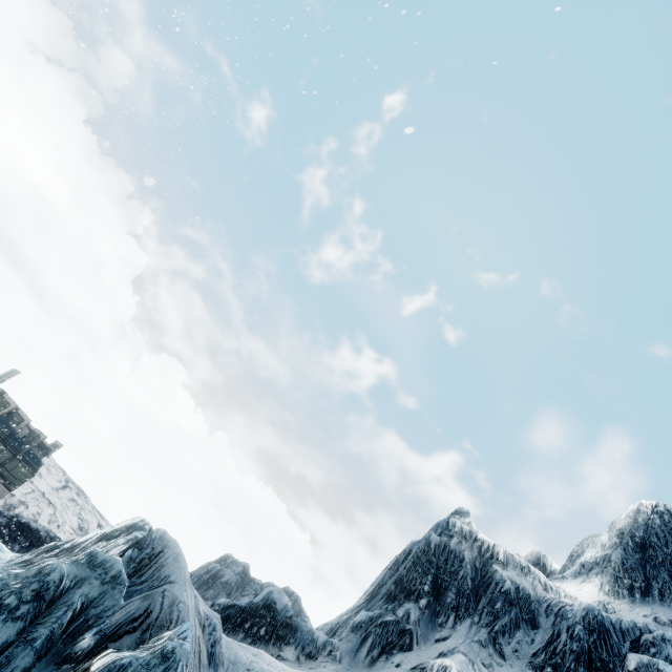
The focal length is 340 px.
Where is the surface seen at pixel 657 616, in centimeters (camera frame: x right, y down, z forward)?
(1658, 1447, 1731)

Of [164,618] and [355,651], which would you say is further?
[355,651]

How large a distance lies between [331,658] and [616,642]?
41.0ft

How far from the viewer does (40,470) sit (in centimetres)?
4375

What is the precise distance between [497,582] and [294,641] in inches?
447

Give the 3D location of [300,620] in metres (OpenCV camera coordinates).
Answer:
(-1.61, 13.04, 15.42)

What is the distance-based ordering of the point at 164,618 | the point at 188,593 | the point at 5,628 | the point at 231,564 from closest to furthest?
1. the point at 5,628
2. the point at 164,618
3. the point at 188,593
4. the point at 231,564

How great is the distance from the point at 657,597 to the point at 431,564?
42.6ft

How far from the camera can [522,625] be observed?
16469 mm

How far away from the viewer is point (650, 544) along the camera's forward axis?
74.3ft

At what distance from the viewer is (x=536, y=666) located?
13.9 m

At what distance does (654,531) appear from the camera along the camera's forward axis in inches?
918

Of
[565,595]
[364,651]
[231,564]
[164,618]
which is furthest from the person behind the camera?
[231,564]

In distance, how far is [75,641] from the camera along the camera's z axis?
4.57 meters

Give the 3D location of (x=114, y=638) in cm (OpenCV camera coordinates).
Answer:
(-290, 397, 441)

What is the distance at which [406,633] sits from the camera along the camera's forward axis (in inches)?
618

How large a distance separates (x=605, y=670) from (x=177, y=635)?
18254mm

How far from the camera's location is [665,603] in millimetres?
18812

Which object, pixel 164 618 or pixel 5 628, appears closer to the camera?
pixel 5 628

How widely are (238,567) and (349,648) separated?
26.5 meters

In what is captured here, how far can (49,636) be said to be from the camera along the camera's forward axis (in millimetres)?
4367

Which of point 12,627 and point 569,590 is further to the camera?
point 569,590

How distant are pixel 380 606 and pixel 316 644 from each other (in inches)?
175
